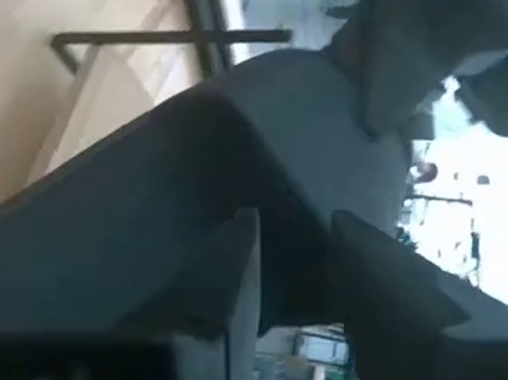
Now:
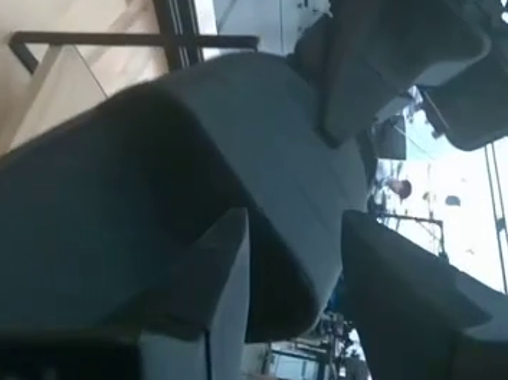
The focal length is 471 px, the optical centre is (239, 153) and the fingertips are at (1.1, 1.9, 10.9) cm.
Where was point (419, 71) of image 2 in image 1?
[457, 62]
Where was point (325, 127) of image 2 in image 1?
[366, 120]
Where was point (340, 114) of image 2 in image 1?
[380, 107]
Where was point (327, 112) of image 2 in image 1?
[367, 106]
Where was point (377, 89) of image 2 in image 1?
[415, 82]
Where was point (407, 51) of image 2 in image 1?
[444, 43]
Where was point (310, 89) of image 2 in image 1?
[350, 85]
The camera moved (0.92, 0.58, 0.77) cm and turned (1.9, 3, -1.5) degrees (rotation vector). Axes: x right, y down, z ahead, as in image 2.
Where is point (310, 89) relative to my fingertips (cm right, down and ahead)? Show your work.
Match in image 1: (350, 85)
Lens distortion: small, but the shift is too small to rely on once the turn is undone
Depth ≈ 19.4 cm
Right of the camera = (x − centre x) × depth ÷ focal length = (310 − 239) × 19.4 ÷ 471 = 2.9 cm
Down from the camera = (y − centre y) × depth ÷ focal length = (89 − 153) × 19.4 ÷ 471 = -2.6 cm
Offset = (right, down, depth) − fingertips = (2.9, -2.6, 19.4) − (1.1, 1.9, 10.9) = (1.8, -4.5, 8.5) cm
Is that point where the fingertips would close? no
